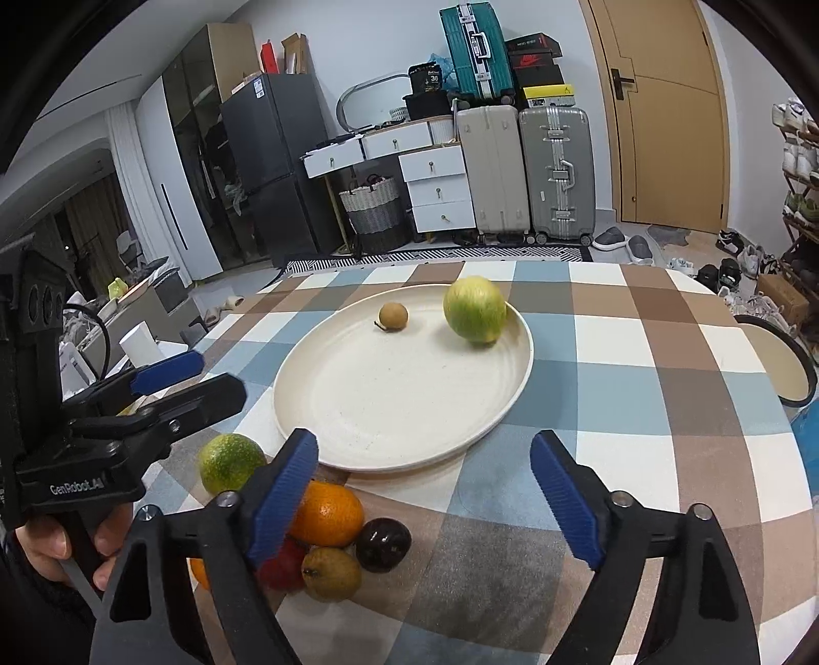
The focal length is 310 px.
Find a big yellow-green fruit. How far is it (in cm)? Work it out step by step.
Location: (473, 301)
Opposite edges: (475, 275), (475, 342)
Span in the image = 342 - 275 = 67 px
Real span ≈ 5.5 cm
Distance from the camera = focal length · real span / span in the image = 310 · 5.5 / 67 = 25.4 cm
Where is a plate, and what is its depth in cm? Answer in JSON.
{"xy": [402, 400], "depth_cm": 23.7}
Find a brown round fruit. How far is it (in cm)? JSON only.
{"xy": [331, 573], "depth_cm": 11.6}
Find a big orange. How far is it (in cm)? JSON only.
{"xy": [328, 518], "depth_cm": 13.7}
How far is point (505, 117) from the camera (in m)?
1.231
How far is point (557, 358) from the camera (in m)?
0.237
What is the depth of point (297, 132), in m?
1.655
